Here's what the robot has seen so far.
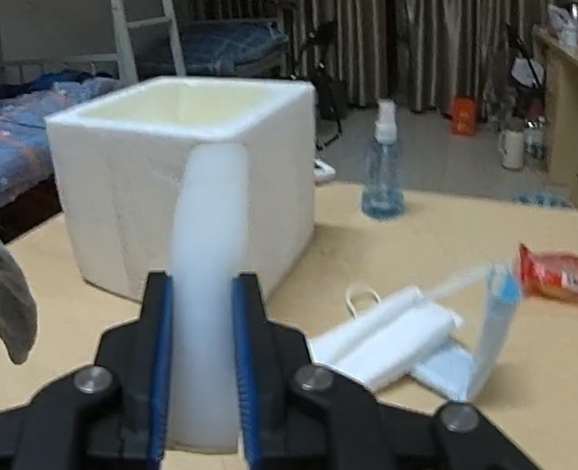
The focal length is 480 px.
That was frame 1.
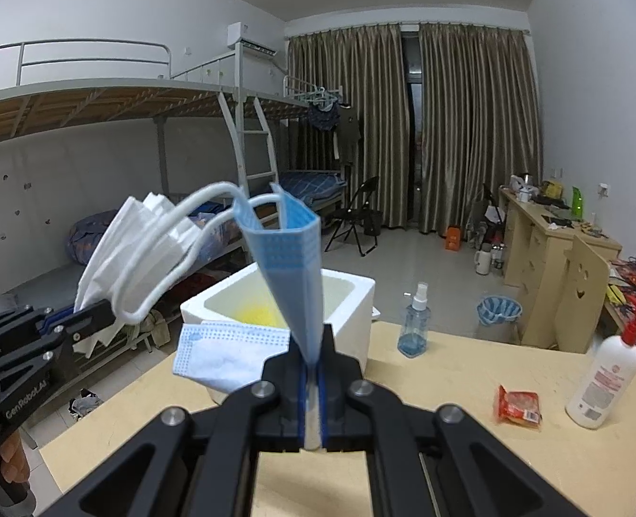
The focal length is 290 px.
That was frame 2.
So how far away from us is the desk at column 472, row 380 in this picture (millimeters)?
Approximately 380 millimetres
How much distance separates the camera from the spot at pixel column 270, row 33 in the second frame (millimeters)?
Approximately 3032 millimetres
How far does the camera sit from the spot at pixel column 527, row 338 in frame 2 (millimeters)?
Approximately 1387 millimetres
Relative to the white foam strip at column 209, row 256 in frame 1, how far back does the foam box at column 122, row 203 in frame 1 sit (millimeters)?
Approximately 228 millimetres
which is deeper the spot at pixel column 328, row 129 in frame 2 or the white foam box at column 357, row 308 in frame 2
The spot at pixel column 328, row 129 in frame 2
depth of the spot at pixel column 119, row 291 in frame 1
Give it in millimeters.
Approximately 402 millimetres
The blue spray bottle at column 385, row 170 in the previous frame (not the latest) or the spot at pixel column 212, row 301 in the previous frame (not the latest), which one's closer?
The spot at pixel column 212, row 301 in the previous frame (not the latest)
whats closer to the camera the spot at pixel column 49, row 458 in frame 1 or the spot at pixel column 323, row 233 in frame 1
The spot at pixel column 49, row 458 in frame 1
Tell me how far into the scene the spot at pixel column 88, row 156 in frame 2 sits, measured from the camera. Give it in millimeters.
Approximately 1566 millimetres
